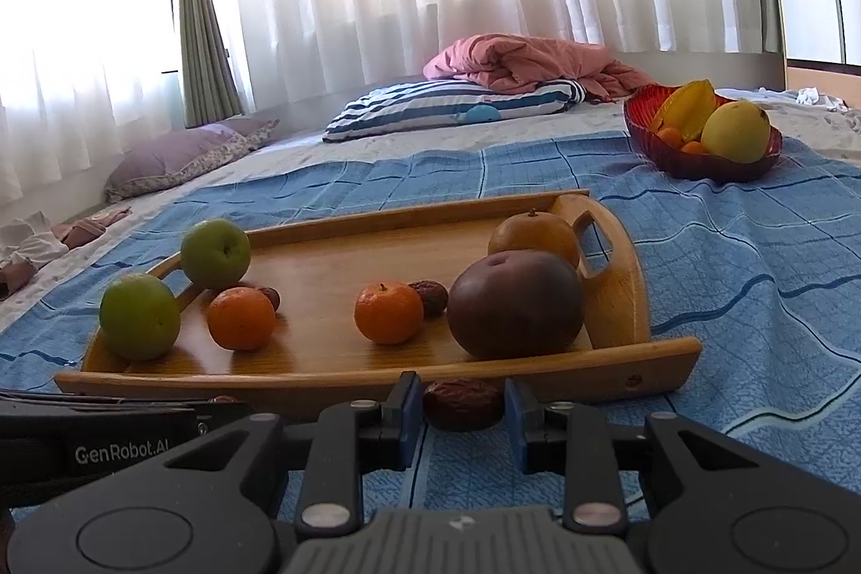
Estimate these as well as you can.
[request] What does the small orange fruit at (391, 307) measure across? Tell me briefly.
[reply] Around 37 millimeters across.
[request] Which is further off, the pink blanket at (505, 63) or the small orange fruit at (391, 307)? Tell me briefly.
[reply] The pink blanket, it's more distant.
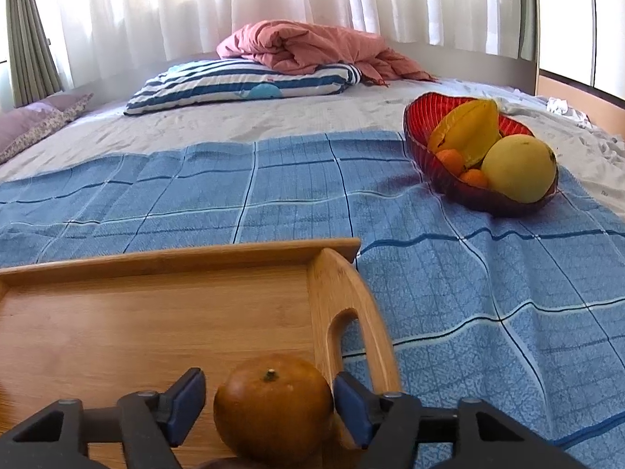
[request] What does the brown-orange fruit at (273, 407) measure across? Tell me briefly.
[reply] Around 51 millimeters across.
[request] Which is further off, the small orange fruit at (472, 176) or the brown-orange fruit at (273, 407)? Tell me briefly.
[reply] The small orange fruit, it's more distant.
